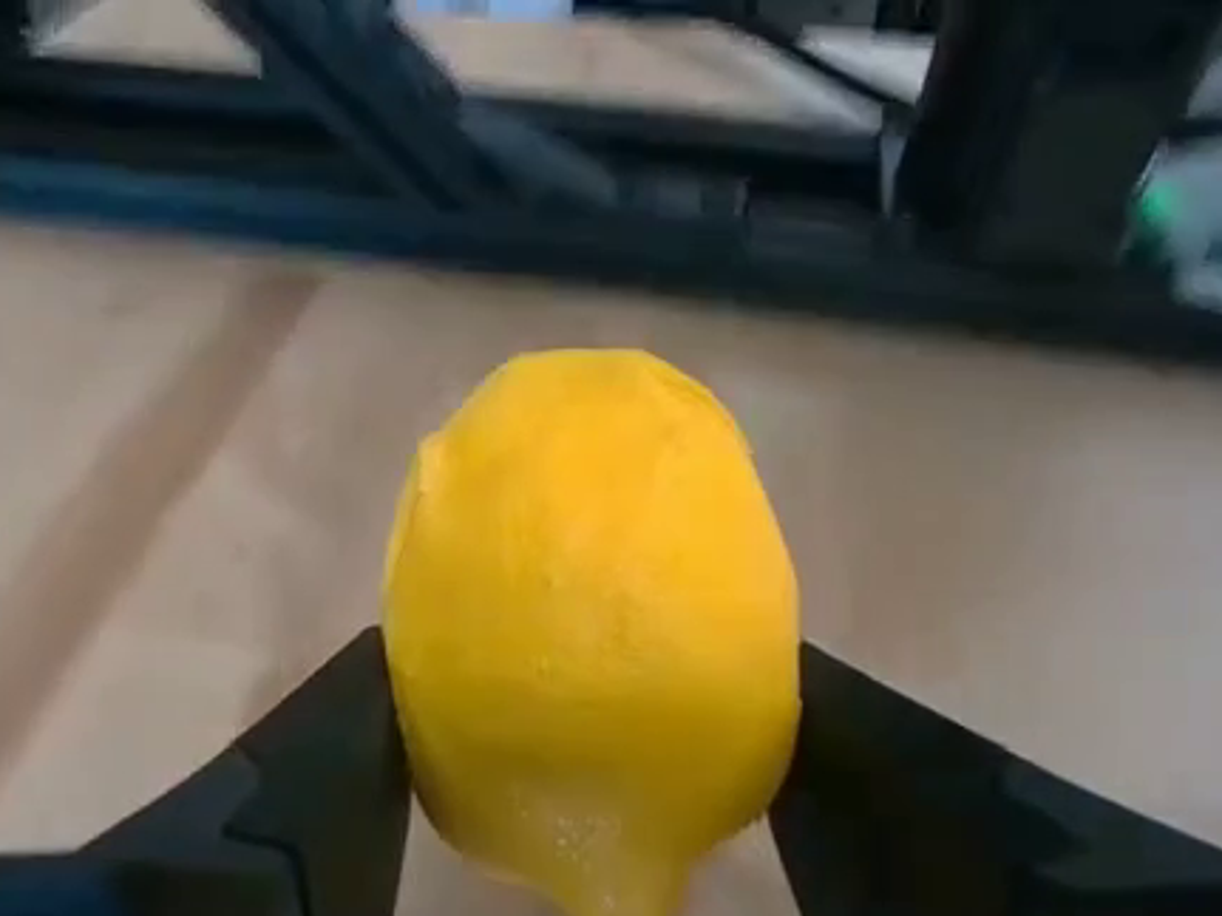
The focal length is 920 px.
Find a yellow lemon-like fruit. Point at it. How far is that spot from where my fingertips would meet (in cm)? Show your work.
Where the fingertips would meet: at (600, 669), depth ≈ 10.9 cm
Yellow lemon-like fruit: at (593, 582), depth ≈ 8.0 cm
Forward = object depth - fingertip depth = 8.0 - 10.9 = -2.9 cm
Right of the fingertips ≈ -0.3 cm
Down from the fingertips ≈ -1.2 cm
Straight-line distance = sqrt(forward^2 + right^2 + down^2) = sqrt((-2.9)^2 + (-0.3)^2 + (-1.2)^2) = 3.2 cm
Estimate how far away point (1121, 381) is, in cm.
20.5
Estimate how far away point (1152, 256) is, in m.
0.211
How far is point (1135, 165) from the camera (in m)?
0.197
